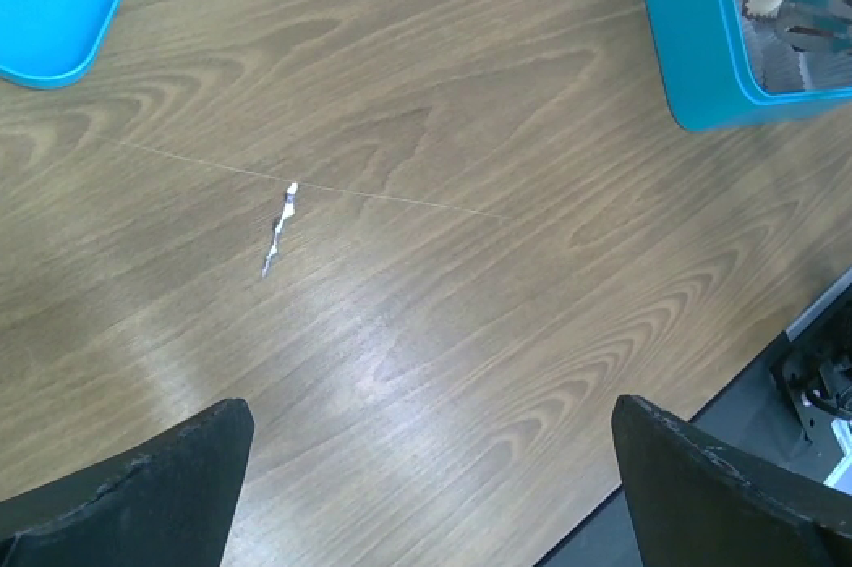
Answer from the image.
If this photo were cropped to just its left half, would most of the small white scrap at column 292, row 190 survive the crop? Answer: Yes.
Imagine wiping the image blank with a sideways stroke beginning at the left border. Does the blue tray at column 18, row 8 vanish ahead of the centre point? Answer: Yes.
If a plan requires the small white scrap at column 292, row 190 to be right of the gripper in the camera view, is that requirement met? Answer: No.
